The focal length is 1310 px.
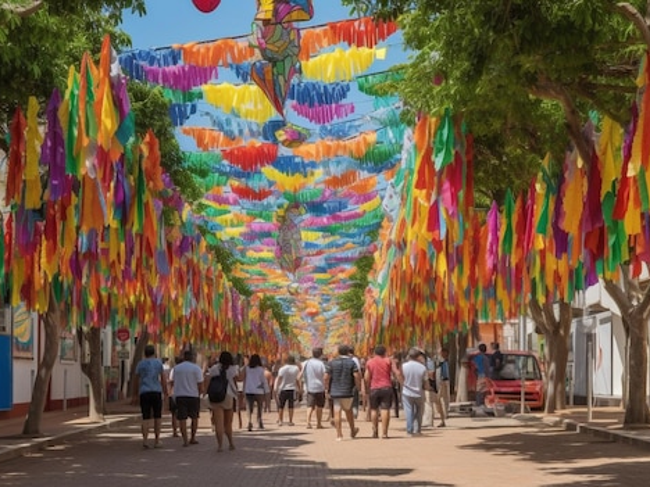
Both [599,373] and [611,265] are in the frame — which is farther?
[599,373]

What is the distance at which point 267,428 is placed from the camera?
1196 inches

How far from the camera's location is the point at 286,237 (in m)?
45.6

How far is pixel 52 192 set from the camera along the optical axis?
1678 cm

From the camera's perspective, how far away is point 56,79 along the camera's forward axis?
1891 cm

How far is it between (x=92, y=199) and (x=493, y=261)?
9.44 metres

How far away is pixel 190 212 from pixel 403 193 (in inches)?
422

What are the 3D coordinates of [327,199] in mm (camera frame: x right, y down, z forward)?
(63, -1365, 40259)

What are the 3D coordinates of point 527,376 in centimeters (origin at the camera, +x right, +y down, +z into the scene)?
(617, 407, 4016)

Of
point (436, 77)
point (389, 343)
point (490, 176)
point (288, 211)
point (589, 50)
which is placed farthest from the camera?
point (389, 343)

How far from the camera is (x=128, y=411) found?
137ft

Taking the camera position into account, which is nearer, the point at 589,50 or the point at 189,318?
the point at 589,50

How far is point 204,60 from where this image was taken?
25476 mm

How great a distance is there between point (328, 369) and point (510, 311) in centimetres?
698

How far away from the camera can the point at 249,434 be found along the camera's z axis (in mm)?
26850

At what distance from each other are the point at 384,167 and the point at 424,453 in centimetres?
1614

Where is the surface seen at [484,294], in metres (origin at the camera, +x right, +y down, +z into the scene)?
(3.61, 1.17, 29.82)

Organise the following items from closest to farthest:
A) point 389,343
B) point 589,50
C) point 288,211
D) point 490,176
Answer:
1. point 589,50
2. point 490,176
3. point 288,211
4. point 389,343

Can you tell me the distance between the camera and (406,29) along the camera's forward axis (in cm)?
1806

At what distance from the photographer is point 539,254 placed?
867 inches

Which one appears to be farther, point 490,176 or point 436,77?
point 490,176

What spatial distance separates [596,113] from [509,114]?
1.89 m

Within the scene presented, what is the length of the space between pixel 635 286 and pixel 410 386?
5.27 metres
